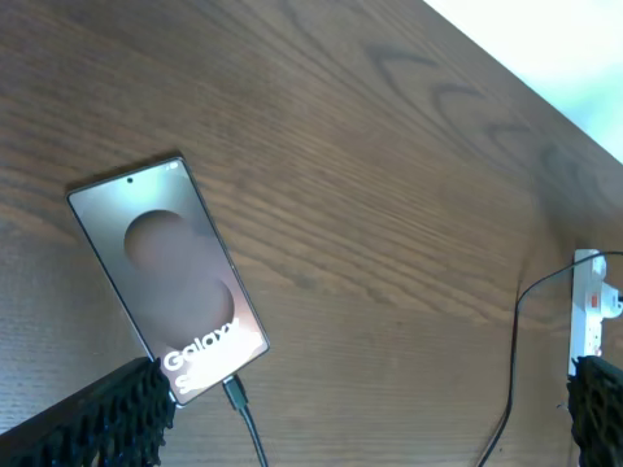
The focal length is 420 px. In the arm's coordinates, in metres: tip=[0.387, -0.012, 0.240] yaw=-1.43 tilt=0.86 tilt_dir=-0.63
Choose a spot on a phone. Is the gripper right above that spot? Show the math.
Phone: pixel (143, 215)
Spot straight below the gripper: (136, 315)
Error right in the image ≈ -0.001 m
Error up in the image ≈ 0.067 m
Image right, in the arm's axes = (cos(yaw), sin(yaw)) = (cos(-1.43), sin(-1.43)) = (0.140, -0.990)
Image up, in the arm's axes = (-sin(yaw), cos(yaw)) = (0.990, 0.140)
Move = error right × image right + error up × image up = -0.001 × (0.140, -0.990) + 0.067 × (0.990, 0.140) = (0.066, 0.010) m
Goal = tip + move = (0.387, -0.012) + (0.066, 0.010) = (0.453, -0.002) m
Distance to move = √(0.066² + 0.010²) = 0.067 m
Lined up (within 0.02 m)? 0.067 ≥ 0.02, so no
